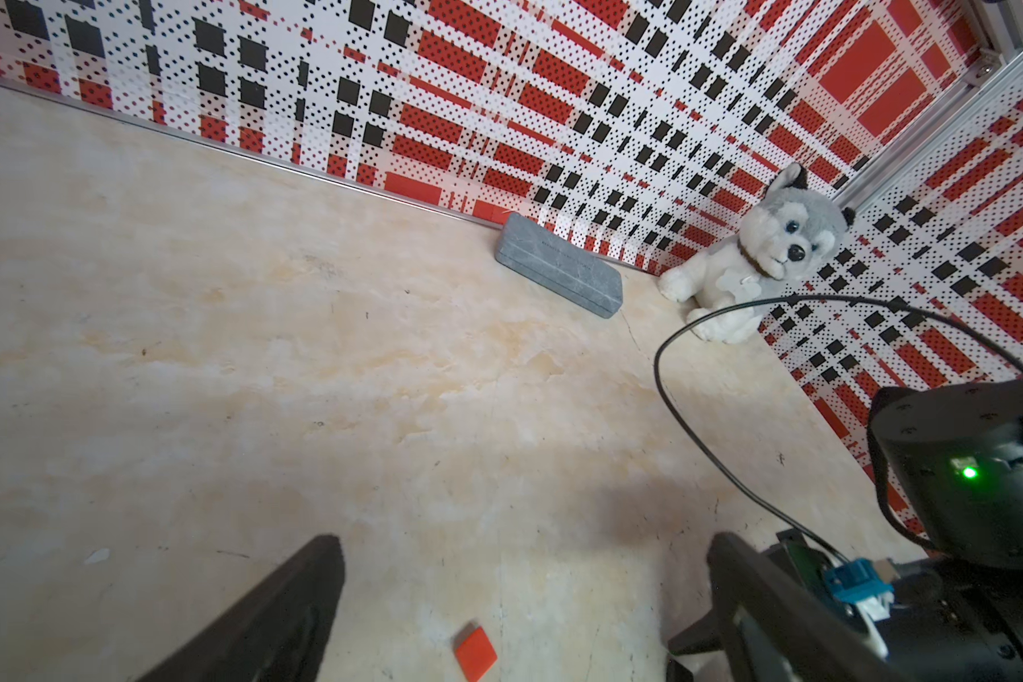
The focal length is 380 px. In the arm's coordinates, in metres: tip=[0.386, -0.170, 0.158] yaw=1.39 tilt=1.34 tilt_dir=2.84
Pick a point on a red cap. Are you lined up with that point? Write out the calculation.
Red cap: at (476, 652)
Going straight down, the gripper lands at: (383, 669)
Error right in the image ≈ 0.046 m
Error up in the image ≈ 0.009 m
Image right, in the arm's axes = (cos(yaw), sin(yaw)) = (cos(1.39), sin(1.39)) = (0.180, 0.984)
Image up, in the arm's axes = (-sin(yaw), cos(yaw)) = (-0.984, 0.180)
Move = error right · image right + error up · image up = 0.046 · (0.180, 0.984) + 0.009 · (-0.984, 0.180) = (-0.001, 0.047) m
New position = tip + move = (0.386, -0.170) + (-0.001, 0.047) = (0.385, -0.123) m
Distance to move = √((-0.001)² + 0.047²) = 0.047 m
Lined up (within 0.02 m)? 0.047 ≥ 0.02, so no
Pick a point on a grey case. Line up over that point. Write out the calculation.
Grey case: at (558, 274)
Going straight down, the gripper lands at: (383, 669)
Error right in the image ≈ 0.101 m
Error up in the image ≈ 0.336 m
Image right, in the arm's axes = (cos(yaw), sin(yaw)) = (cos(1.39), sin(1.39)) = (0.180, 0.984)
Image up, in the arm's axes = (-sin(yaw), cos(yaw)) = (-0.984, 0.180)
Move = error right · image right + error up · image up = 0.101 · (0.180, 0.984) + 0.336 · (-0.984, 0.180) = (-0.312, 0.160) m
New position = tip + move = (0.386, -0.170) + (-0.312, 0.160) = (0.074, -0.010) m
Distance to move = √((-0.312)² + 0.160²) = 0.351 m
Lined up to begin with (within 0.02 m)? 0.351 ≥ 0.02, so no
